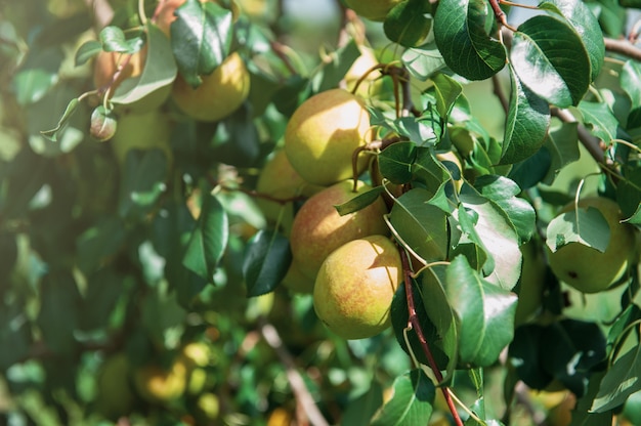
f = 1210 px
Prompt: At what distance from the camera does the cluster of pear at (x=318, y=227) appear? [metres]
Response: 0.845m

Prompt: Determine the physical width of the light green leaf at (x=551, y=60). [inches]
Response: 1.8in

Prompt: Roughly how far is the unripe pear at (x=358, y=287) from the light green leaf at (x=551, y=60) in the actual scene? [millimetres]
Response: 188mm

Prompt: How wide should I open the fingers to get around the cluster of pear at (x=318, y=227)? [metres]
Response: 0.083m

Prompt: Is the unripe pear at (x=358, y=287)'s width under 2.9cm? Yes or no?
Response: No

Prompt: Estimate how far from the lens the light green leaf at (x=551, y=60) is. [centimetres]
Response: 76.1cm

